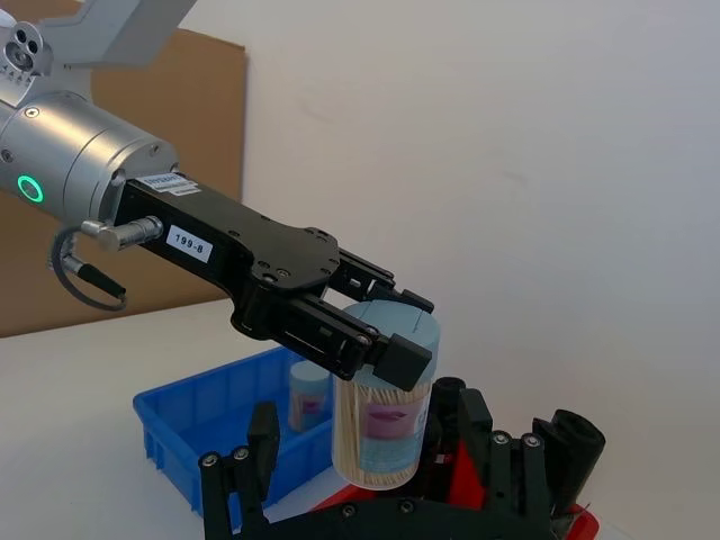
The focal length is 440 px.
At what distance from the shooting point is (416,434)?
21.2 centimetres

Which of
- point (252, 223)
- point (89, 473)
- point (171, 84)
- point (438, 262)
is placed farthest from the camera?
point (171, 84)

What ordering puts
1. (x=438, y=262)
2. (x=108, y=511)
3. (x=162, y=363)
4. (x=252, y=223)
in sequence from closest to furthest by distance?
(x=252, y=223) → (x=108, y=511) → (x=438, y=262) → (x=162, y=363)

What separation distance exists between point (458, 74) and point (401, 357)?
1.576ft

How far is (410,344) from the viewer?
0.18 meters

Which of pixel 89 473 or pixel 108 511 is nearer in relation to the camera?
pixel 108 511

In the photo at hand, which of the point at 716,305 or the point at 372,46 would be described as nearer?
the point at 716,305

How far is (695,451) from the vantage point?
1.409 ft

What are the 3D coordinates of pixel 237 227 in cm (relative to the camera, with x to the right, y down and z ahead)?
(-5.4, -1.9, 20.0)

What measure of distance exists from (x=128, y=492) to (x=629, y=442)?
0.53 meters

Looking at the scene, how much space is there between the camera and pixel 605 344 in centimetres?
47.4

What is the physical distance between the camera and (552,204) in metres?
0.49

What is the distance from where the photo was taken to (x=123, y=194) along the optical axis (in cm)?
19.2

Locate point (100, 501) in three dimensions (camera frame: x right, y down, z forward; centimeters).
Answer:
(-26.1, 23.4, 44.6)

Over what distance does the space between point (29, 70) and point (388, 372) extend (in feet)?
0.68

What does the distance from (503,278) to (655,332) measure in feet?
0.55

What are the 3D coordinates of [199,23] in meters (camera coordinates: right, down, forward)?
(-0.354, -0.553, 0.981)

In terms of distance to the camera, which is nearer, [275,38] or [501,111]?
[501,111]

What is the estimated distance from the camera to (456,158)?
1.877ft

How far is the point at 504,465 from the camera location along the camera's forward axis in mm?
134

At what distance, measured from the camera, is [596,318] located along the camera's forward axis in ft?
1.56

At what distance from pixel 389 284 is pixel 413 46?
1.552 feet

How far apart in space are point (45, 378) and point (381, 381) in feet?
2.07
